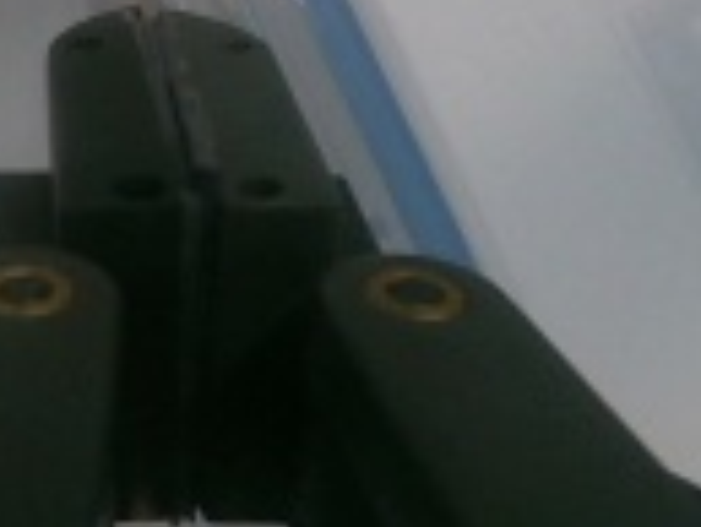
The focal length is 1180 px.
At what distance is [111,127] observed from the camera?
0.093m

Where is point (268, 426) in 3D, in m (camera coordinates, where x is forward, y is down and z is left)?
(0.090, 0.012, 0.006)

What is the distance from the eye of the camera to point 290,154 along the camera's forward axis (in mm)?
94

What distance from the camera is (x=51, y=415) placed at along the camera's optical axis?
0.066 metres

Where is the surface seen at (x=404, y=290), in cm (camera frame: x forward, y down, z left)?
(8.4, 0.2, -0.3)

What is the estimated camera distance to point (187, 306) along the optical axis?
0.086 m

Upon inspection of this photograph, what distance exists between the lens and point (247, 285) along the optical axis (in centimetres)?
8.7

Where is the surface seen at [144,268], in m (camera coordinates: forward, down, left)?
(0.085, 0.000, 0.015)

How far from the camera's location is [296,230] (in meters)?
0.087

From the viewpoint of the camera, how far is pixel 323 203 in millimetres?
88

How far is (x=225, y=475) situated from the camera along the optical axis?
9.0 cm

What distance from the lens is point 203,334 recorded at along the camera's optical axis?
88 millimetres
